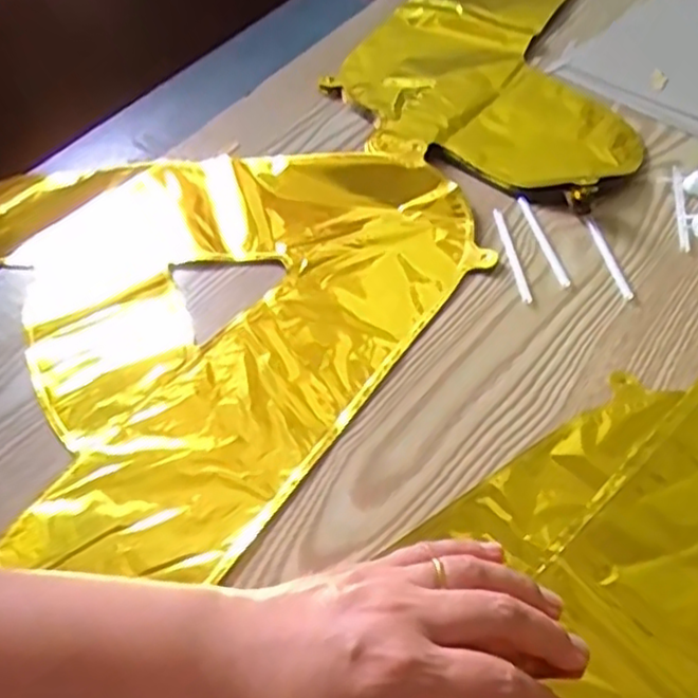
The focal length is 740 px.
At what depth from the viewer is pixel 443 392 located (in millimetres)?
403

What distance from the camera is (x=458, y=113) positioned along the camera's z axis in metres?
0.563

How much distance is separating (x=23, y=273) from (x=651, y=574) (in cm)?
41.7

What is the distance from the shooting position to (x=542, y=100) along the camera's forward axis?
0.569 meters

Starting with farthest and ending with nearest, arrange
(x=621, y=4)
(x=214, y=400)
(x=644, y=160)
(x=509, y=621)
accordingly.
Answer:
(x=621, y=4), (x=644, y=160), (x=214, y=400), (x=509, y=621)

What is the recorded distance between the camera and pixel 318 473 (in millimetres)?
375

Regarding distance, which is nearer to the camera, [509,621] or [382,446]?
[509,621]

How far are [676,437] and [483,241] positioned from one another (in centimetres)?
17.3

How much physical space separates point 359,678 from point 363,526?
98 millimetres

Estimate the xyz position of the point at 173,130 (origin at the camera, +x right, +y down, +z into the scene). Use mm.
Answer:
(-158, -197, 666)

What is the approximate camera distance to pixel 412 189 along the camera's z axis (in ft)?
1.686

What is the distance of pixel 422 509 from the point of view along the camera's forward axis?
360 millimetres

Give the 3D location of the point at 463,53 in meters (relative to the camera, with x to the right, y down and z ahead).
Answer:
(0.097, -0.249, 0.621)

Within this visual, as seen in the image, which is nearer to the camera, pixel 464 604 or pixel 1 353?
pixel 464 604

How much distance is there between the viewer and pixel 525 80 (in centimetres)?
59.0

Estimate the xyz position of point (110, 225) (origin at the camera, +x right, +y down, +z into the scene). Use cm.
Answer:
(-16.3, -8.4, 50.6)

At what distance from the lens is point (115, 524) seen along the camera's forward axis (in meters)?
0.364

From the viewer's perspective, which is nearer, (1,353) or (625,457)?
(625,457)

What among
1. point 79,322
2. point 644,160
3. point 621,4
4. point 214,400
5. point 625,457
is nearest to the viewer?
point 625,457

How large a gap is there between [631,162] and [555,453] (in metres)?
0.249

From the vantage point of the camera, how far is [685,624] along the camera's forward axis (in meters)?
0.312

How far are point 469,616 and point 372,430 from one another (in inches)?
5.02

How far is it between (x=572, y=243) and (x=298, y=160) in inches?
8.29
